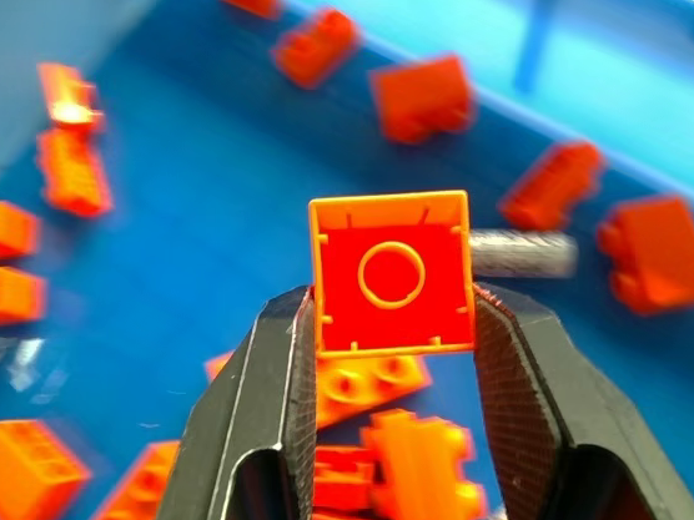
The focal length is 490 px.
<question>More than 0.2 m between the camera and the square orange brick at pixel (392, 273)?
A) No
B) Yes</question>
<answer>A</answer>
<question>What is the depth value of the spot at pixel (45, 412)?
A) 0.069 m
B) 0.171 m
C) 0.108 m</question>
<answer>B</answer>
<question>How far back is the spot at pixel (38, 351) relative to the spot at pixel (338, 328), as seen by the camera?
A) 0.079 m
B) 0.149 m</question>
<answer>A</answer>
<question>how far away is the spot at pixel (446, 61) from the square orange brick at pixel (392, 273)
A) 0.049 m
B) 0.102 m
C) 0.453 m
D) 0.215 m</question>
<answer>B</answer>
